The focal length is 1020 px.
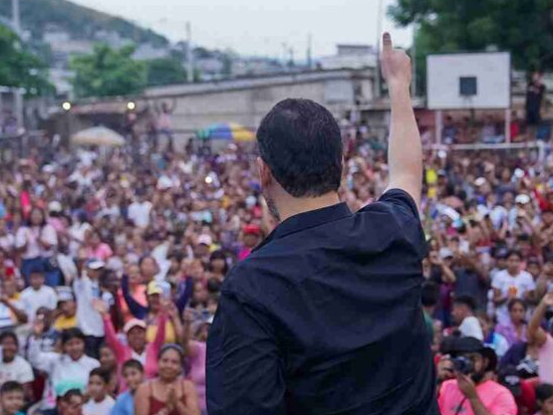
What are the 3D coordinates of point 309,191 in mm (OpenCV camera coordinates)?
(63, -31, 1955)

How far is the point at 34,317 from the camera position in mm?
9200

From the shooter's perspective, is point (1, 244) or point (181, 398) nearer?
point (181, 398)

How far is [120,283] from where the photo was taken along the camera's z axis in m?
9.45

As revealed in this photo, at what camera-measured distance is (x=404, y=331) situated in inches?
76.5

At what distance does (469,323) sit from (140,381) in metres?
2.61

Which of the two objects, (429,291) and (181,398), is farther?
(429,291)

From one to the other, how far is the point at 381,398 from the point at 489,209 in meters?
12.5

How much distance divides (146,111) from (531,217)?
84.3 feet

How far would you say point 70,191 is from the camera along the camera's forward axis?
17.5 m

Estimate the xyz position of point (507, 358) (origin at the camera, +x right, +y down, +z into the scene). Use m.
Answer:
(1.66, 1.08, 7.43)

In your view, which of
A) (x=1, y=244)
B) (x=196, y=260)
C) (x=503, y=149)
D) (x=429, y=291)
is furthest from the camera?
(x=503, y=149)

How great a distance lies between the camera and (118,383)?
7.48 m

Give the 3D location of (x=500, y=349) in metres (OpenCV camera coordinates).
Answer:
(1.63, 1.03, 7.50)

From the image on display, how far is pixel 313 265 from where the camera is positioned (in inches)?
72.1

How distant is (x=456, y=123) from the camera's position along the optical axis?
2765 centimetres

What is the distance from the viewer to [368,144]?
2303cm

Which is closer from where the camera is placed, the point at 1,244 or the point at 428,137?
the point at 1,244

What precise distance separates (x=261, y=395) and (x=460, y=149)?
2092 centimetres

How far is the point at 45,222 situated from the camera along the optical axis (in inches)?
483

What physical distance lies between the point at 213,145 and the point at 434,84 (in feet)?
19.5

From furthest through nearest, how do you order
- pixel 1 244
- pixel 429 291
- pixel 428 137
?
pixel 428 137 > pixel 1 244 > pixel 429 291

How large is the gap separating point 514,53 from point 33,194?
1544 centimetres
